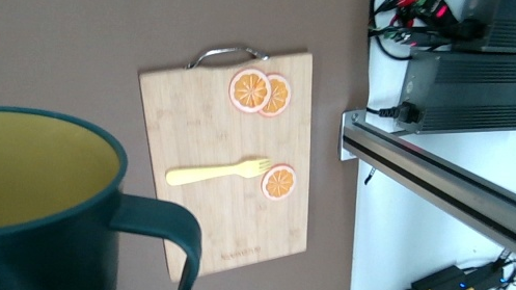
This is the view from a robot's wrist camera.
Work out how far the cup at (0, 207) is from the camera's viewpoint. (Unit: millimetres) 146 mm
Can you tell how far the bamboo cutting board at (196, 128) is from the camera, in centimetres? 55.1 cm
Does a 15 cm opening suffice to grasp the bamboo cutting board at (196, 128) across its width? no
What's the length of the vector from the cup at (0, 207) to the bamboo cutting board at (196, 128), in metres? 0.419 m
